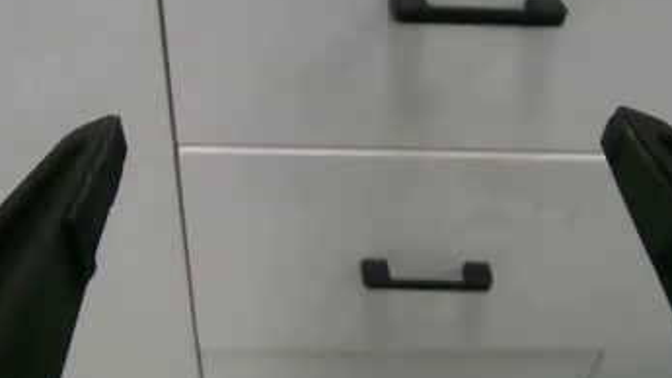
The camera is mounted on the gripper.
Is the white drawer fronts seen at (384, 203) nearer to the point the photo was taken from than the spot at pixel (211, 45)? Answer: nope
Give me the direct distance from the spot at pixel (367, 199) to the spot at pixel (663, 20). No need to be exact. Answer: 22 cm
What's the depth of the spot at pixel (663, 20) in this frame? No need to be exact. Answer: 40 cm
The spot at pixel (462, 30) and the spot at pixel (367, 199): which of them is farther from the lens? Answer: the spot at pixel (367, 199)
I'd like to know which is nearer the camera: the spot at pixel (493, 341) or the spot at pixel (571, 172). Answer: the spot at pixel (571, 172)
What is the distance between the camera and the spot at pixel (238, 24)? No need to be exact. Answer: 38 cm
